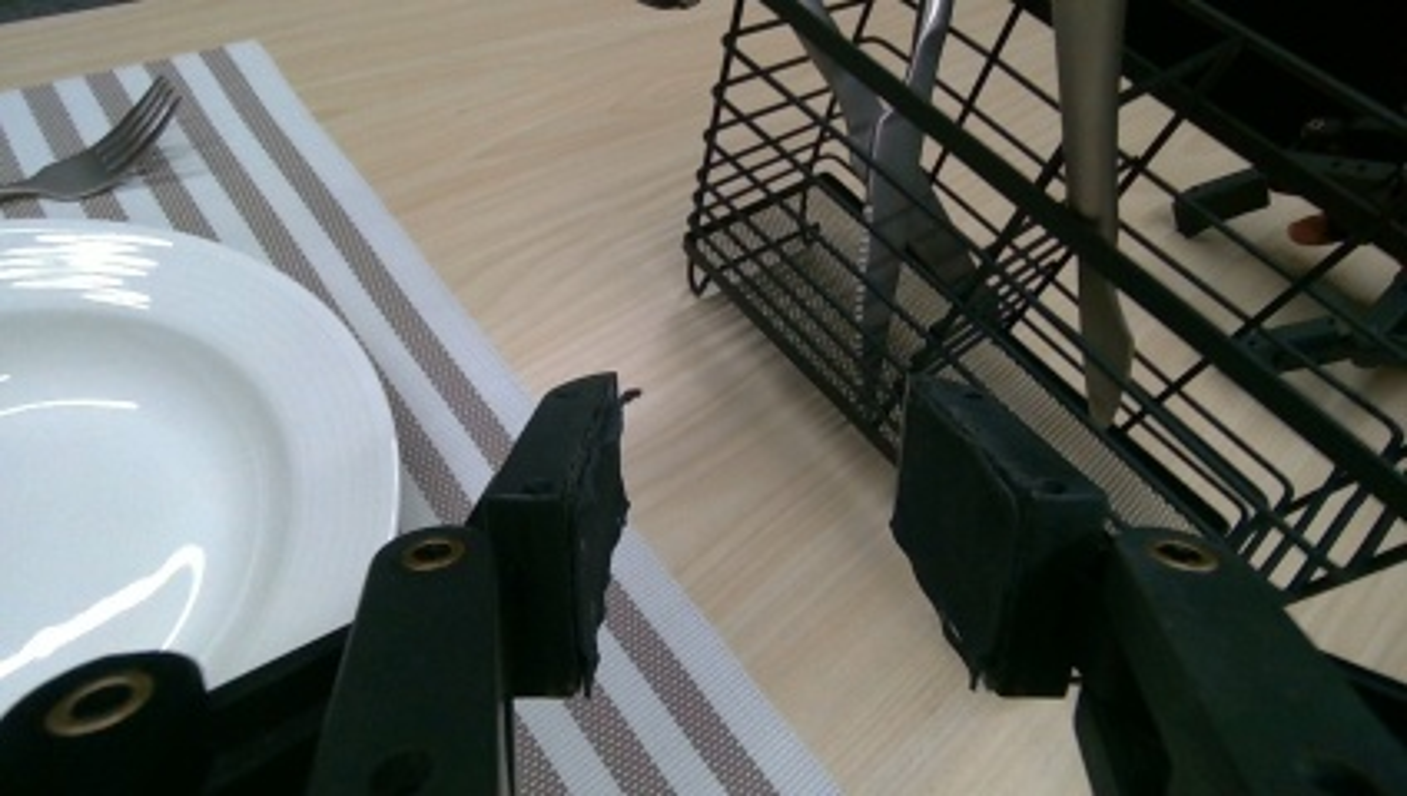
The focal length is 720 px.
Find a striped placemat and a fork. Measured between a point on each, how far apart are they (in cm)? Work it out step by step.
Striped placemat: pixel (250, 184), depth ≈ 29.0 cm
Fork: pixel (81, 174), depth ≈ 27.4 cm
Gap across the image ≈ 5.5 cm
Depth gap = 29.0 - 27.4 = 1.6 cm
Distance = √(gap across the image² + depth gap²) = √(5.5² + 1.6²) = 5.7 cm
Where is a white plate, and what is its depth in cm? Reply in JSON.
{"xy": [204, 465], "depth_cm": 21.6}
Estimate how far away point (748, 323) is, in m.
0.29
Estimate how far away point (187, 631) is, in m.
0.19
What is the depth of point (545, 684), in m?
0.08
